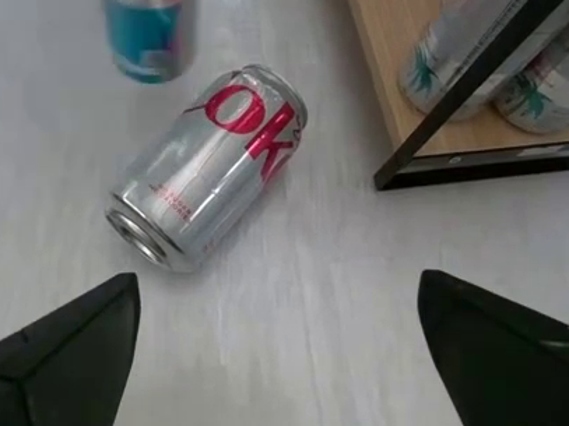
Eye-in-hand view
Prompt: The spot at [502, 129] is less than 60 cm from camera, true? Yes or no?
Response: Yes

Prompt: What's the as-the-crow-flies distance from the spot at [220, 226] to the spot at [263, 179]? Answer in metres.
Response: 0.038 m

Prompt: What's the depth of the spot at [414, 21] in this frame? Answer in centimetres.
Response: 31.7 cm

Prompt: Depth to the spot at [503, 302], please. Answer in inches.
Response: 3.9 in

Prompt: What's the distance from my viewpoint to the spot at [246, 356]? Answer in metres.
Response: 0.257 m

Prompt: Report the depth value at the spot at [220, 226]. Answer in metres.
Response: 0.230 m

